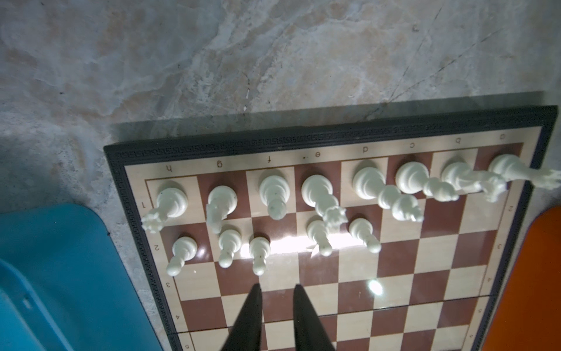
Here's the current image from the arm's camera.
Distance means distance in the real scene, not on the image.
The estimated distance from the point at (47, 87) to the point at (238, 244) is 15 cm.
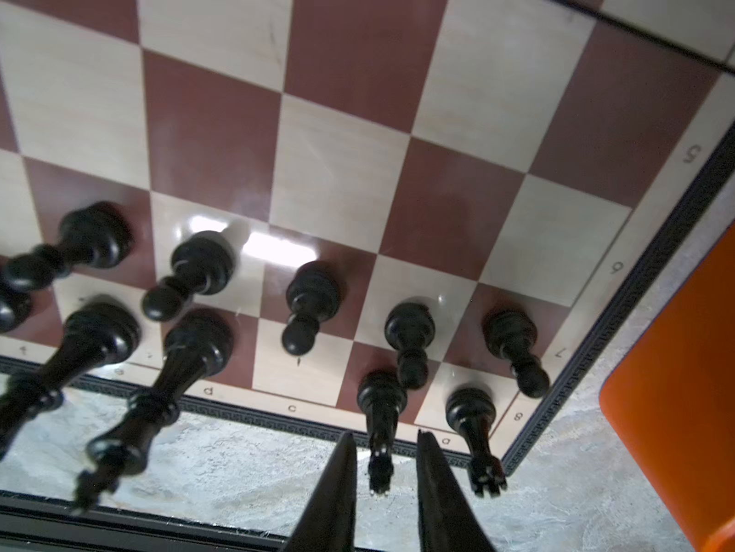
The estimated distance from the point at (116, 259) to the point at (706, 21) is 15 cm.
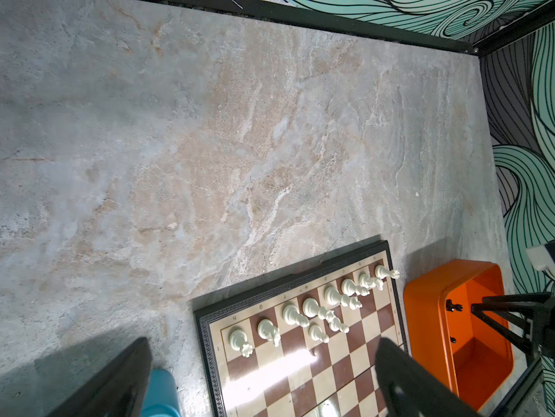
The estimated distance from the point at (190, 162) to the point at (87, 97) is 10 cm.
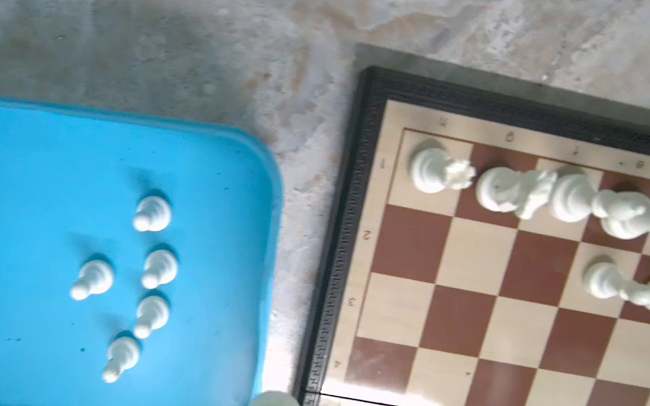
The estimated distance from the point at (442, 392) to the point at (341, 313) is 7 cm.
